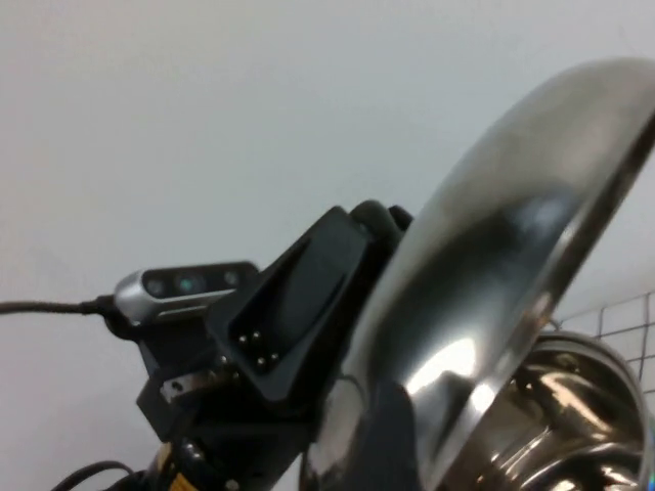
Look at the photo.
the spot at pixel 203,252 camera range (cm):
72.1
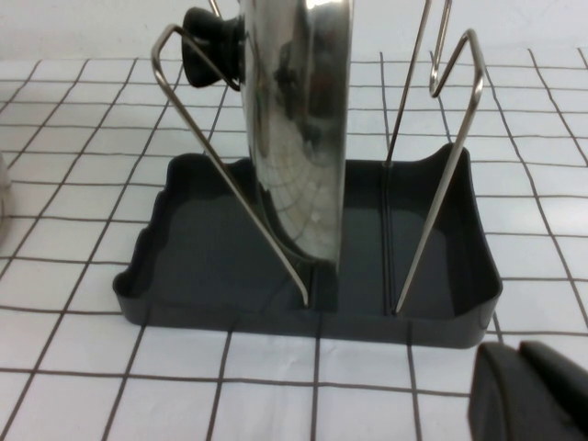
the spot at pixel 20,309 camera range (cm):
33.3
